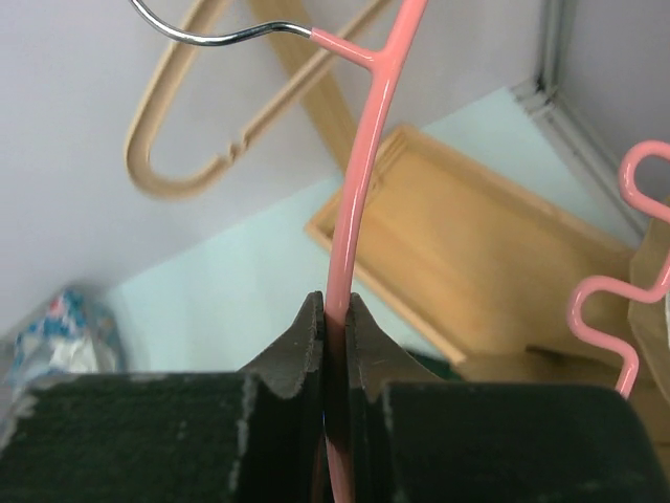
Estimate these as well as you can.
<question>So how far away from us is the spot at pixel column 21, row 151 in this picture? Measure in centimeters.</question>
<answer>52.2 cm</answer>
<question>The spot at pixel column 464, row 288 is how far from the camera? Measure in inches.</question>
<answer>22.7 in</answer>
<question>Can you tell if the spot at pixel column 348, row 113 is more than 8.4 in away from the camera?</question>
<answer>Yep</answer>
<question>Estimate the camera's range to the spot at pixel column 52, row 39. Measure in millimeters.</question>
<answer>428 mm</answer>
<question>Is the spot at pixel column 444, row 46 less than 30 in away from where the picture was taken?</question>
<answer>Yep</answer>
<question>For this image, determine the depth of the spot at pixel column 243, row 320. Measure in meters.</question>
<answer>0.692 m</answer>
